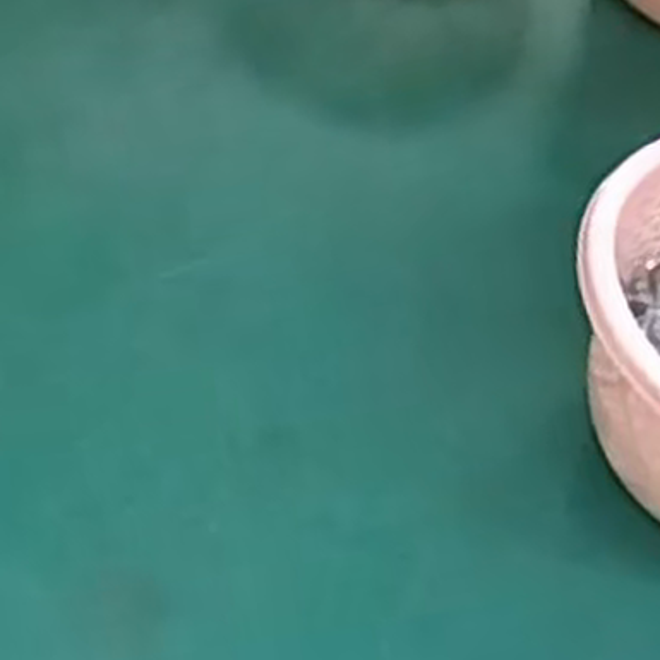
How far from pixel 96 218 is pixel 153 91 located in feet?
0.256

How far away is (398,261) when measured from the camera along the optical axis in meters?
0.526

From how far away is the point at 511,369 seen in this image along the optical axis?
493mm

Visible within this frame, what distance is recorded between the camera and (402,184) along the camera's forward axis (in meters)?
0.551

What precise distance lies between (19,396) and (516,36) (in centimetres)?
30.0

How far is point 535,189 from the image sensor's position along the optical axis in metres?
0.558

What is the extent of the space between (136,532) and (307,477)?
62 millimetres

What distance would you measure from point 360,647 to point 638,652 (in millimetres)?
86

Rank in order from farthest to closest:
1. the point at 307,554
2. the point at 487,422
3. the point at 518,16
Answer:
the point at 518,16 → the point at 487,422 → the point at 307,554

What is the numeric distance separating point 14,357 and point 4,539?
78 mm

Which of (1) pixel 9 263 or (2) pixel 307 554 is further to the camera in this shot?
(1) pixel 9 263

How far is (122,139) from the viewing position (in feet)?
1.791

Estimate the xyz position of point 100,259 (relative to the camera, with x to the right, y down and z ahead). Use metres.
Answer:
(-0.089, -0.027, 0.506)

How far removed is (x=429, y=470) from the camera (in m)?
0.458

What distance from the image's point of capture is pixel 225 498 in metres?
0.438

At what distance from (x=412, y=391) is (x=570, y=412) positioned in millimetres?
56

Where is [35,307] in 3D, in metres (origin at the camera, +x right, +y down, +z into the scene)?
(-0.111, -0.008, 0.488)

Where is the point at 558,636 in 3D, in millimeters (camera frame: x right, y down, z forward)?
(70, 95, 417)

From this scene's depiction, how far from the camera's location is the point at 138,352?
1.574 feet

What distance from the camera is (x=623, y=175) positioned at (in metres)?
0.437

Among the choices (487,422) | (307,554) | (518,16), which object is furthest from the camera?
(518,16)

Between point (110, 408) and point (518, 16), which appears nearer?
point (110, 408)
